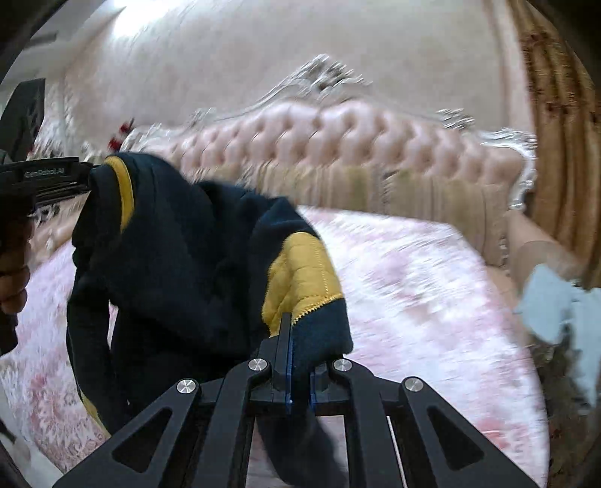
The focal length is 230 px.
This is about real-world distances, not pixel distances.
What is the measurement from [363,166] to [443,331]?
2.311ft

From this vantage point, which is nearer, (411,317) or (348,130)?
(411,317)

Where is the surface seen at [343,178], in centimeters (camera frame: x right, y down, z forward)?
(16.2, -28.7, 76.5)

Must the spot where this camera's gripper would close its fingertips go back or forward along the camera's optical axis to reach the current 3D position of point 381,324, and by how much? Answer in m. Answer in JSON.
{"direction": "forward", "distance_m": 0.145}

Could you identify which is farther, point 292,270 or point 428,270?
point 428,270

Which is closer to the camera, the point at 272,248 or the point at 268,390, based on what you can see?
the point at 268,390

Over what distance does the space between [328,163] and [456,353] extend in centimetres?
82.8

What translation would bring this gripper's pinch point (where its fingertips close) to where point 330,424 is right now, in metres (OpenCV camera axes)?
(0.030, 0.115, 0.044)

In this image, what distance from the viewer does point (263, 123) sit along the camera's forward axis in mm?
903

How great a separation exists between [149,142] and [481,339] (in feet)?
5.17

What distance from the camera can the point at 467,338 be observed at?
233 mm

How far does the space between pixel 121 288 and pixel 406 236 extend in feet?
1.62

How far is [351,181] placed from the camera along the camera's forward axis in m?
0.76

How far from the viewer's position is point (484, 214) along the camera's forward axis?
65.0cm

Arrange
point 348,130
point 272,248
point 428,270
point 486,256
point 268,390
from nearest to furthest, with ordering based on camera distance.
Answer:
1. point 268,390
2. point 272,248
3. point 428,270
4. point 486,256
5. point 348,130

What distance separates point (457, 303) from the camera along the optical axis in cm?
28.6

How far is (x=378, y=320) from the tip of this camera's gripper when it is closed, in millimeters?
187

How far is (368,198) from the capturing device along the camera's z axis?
0.76m

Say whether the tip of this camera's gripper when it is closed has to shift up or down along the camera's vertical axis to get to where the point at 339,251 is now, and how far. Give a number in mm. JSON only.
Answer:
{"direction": "up", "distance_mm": 53}

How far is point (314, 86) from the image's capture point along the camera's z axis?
87.1cm

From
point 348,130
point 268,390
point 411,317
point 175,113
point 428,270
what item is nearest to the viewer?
point 268,390

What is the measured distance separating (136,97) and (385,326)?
193.2cm

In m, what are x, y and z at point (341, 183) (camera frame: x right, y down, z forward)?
(0.154, -0.267, 0.762)

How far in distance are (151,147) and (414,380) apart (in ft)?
4.83

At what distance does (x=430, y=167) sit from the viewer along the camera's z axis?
2.594ft

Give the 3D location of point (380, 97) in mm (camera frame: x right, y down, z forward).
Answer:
(397, -771, 850)

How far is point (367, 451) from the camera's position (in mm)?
41
